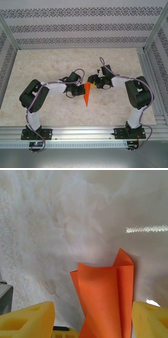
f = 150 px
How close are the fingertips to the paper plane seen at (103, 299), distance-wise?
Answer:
Estimated at 20 millimeters.
